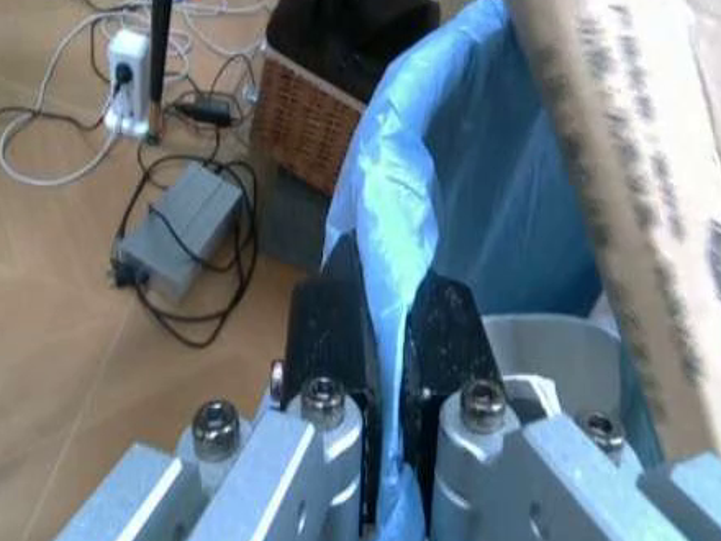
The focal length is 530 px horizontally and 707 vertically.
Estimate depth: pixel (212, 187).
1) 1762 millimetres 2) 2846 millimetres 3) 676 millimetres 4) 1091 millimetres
4) 1091 millimetres
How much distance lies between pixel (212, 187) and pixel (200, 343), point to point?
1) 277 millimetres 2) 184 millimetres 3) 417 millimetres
1) 277 millimetres
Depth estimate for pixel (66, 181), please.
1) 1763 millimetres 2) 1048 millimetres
2) 1048 millimetres
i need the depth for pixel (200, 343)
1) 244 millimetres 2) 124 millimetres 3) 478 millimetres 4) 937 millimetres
4) 937 millimetres
